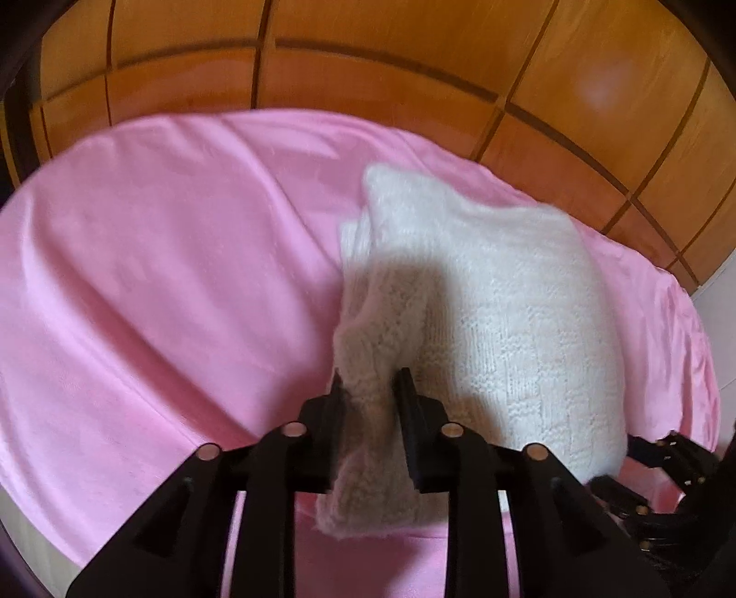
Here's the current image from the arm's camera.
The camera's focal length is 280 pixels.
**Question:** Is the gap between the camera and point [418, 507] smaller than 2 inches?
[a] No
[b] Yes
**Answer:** [a] No

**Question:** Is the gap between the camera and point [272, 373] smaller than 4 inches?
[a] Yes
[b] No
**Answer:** [b] No

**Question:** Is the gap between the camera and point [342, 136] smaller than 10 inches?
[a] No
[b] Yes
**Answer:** [a] No

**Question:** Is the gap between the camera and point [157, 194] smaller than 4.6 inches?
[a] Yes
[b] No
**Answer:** [b] No

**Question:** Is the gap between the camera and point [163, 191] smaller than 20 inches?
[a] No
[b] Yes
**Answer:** [b] Yes

